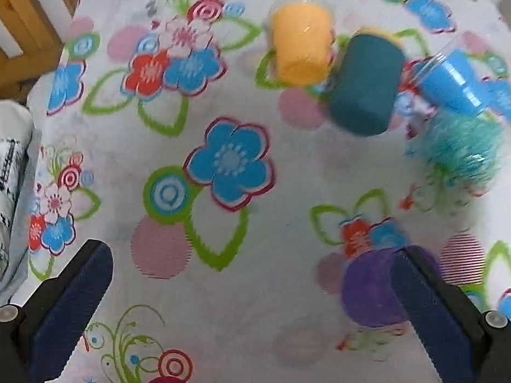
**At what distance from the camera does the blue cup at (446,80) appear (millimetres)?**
306 millimetres.

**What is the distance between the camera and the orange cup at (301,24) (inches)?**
12.8 inches.

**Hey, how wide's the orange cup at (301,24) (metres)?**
0.062 metres.

